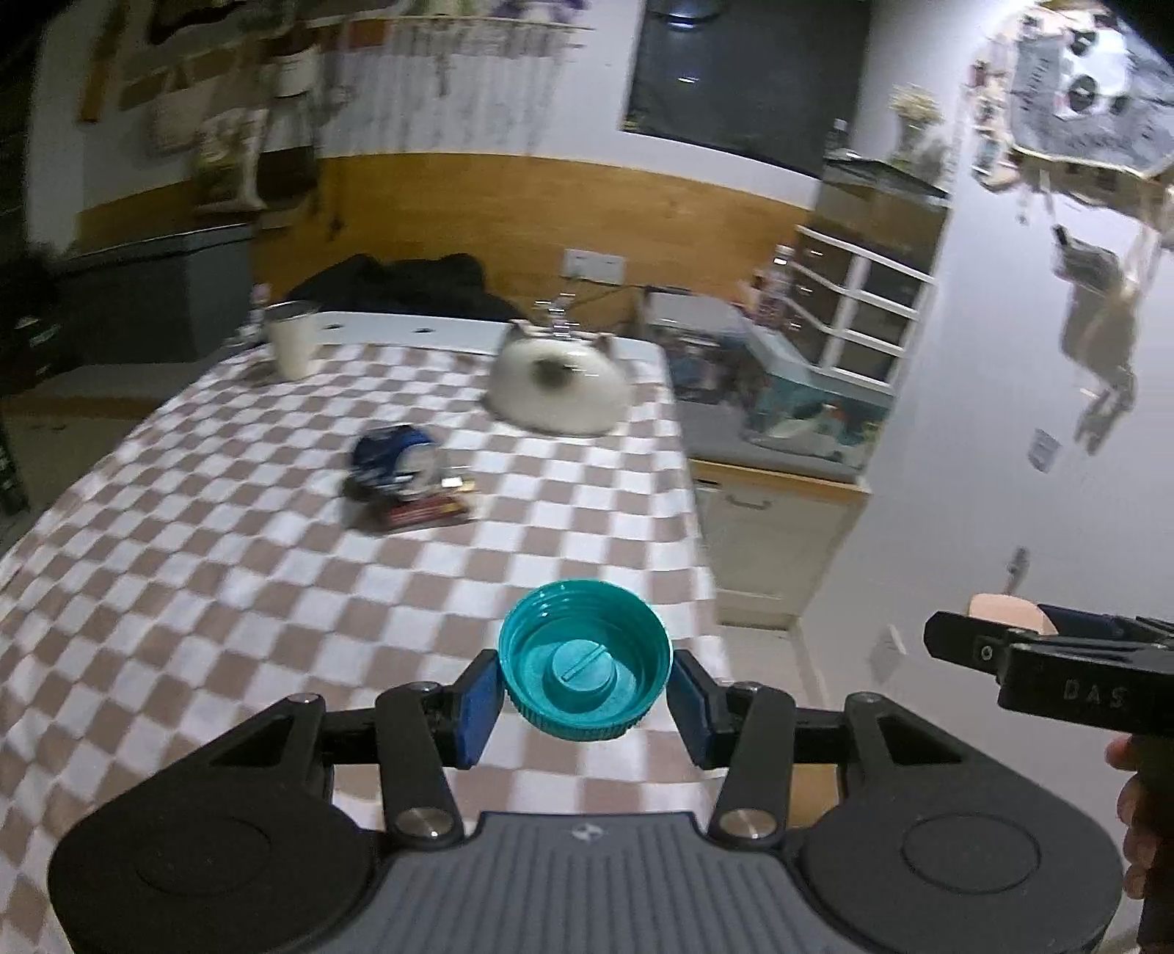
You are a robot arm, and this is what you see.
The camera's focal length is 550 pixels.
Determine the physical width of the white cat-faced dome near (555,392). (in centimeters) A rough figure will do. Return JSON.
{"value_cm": 17}
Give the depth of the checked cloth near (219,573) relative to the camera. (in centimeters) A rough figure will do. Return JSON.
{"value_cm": 39}
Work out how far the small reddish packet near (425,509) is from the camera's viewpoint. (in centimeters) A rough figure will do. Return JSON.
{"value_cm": 47}
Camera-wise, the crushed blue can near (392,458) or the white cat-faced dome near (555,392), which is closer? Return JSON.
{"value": "crushed blue can"}
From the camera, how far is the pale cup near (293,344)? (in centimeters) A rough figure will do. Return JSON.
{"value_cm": 65}
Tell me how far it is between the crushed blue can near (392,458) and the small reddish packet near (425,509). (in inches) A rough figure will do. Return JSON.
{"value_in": 2}
